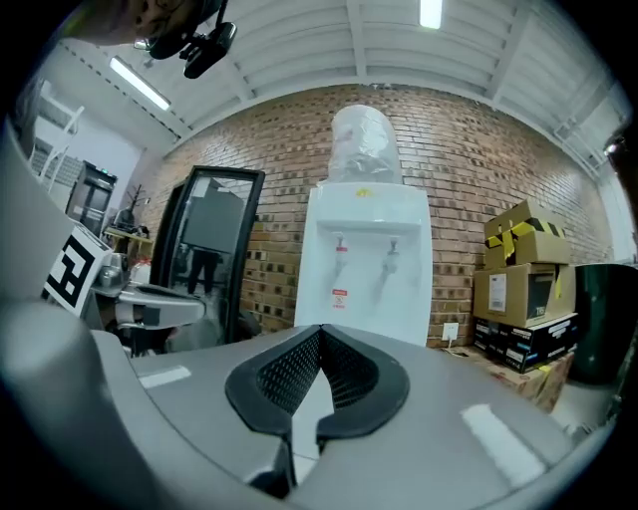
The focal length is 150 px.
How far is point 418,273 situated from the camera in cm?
28.9

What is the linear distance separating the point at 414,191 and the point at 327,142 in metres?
0.873

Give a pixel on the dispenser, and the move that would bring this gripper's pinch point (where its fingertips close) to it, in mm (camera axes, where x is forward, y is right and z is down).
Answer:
(367, 268), offset (230, 113, -14)

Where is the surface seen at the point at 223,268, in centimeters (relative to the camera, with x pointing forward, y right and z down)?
(54.5, -39.5, 6.9)

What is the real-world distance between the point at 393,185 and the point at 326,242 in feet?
0.703

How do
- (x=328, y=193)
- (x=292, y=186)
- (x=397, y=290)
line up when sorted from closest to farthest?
(x=397, y=290) → (x=328, y=193) → (x=292, y=186)

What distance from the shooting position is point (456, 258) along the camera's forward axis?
606 mm

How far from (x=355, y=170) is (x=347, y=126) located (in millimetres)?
233

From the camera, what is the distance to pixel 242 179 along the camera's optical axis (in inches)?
23.75

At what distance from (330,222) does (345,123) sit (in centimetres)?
44.2

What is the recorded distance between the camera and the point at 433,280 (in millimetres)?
619

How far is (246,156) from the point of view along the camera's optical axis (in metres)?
1.078

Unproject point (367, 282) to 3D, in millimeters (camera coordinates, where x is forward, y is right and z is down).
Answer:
(330, 105, 71)

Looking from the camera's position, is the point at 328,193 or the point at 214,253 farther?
the point at 214,253

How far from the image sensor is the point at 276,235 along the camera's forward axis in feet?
2.789

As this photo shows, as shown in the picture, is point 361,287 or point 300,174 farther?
point 300,174

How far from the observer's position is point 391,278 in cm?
31.8

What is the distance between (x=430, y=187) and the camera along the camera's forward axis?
69.9 centimetres
